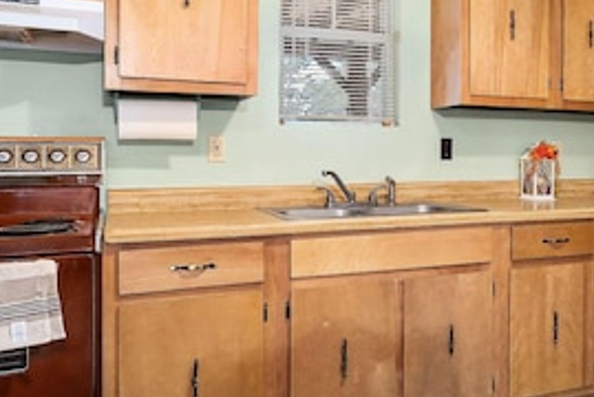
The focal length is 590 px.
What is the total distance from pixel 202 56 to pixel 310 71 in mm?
652

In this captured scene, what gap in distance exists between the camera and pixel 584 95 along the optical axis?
2.89 meters

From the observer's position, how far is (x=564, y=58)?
284 cm

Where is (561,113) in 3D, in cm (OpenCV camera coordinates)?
(154, -49, 318)

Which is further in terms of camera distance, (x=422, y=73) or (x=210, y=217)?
(x=422, y=73)

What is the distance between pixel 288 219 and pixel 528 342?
121 cm

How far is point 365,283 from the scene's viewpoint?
228 centimetres

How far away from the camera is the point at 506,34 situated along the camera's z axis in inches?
108

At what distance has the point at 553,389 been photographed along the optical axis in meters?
2.55

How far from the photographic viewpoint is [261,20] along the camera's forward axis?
8.94 feet

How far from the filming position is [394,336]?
2320mm

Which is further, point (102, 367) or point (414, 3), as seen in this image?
point (414, 3)

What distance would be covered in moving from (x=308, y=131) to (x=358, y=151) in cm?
28

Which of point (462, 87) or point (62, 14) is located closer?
point (62, 14)

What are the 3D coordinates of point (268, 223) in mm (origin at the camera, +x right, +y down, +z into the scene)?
(-84, 86, 2176)

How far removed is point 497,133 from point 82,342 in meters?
2.25

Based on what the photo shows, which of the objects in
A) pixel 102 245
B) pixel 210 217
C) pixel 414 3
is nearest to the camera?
pixel 102 245

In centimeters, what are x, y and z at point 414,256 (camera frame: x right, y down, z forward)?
(48, 23, 232)

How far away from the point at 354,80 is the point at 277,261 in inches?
45.0

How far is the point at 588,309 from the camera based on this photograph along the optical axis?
8.43ft

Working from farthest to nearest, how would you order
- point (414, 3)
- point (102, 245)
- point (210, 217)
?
point (414, 3) → point (210, 217) → point (102, 245)

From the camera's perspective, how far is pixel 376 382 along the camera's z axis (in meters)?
2.31

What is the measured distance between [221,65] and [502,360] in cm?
170
